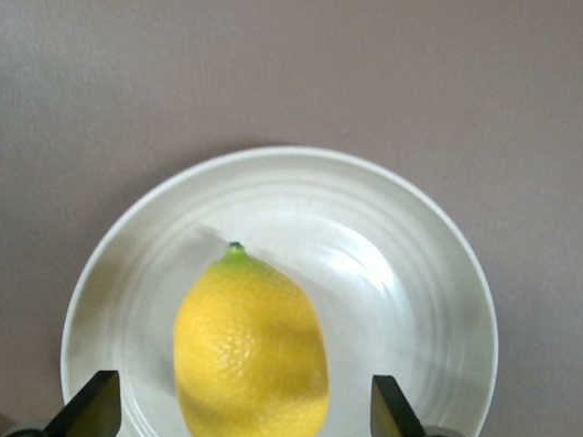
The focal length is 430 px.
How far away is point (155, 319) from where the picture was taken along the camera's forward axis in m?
0.20

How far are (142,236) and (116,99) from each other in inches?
2.52

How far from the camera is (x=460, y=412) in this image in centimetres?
20.5

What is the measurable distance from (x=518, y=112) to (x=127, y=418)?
0.24 m

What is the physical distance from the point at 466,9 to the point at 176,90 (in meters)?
0.14

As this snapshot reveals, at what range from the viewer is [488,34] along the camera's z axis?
0.21 metres

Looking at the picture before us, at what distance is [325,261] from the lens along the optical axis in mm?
202

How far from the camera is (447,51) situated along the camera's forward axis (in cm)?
20.7

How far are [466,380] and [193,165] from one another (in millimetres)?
165

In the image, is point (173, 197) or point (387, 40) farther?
point (387, 40)

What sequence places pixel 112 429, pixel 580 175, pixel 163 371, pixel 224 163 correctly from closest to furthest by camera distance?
pixel 112 429 < pixel 224 163 < pixel 163 371 < pixel 580 175

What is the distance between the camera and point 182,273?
0.641 feet

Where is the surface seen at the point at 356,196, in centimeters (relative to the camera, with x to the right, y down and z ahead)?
(2.9, -1.0, 19.3)

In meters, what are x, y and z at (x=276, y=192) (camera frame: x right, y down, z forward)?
(-0.007, -0.012, 0.192)

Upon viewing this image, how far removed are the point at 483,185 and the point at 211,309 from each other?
14.6 cm

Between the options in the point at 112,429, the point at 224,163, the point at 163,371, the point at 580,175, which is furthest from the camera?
the point at 580,175

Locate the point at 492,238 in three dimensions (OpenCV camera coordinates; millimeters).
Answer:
(101, 10, 219)

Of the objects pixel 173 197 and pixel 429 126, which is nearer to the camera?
pixel 173 197

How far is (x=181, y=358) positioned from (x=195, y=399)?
16mm

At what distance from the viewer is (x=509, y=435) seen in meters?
0.23

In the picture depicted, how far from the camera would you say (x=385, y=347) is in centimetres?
20.8

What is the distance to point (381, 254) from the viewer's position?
0.662 ft

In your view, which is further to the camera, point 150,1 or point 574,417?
point 574,417
